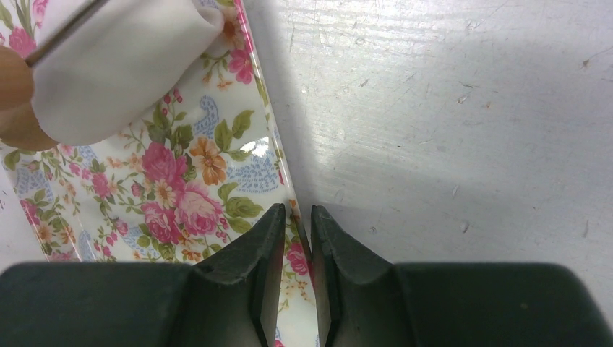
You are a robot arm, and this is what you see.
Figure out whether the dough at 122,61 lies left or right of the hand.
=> left
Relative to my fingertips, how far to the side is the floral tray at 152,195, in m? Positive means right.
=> -0.088
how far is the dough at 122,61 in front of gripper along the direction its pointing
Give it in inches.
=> 1.3
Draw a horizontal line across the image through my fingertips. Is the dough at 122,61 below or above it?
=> above
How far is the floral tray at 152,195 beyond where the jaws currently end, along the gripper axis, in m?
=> 0.028
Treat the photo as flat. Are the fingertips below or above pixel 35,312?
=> above
